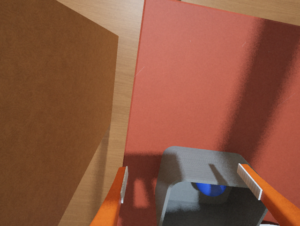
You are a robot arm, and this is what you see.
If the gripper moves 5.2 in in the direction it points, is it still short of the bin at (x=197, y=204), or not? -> no
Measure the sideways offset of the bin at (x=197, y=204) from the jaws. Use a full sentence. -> Measured left/right from the fingertips, the bin at (x=197, y=204) sits 49 mm right.
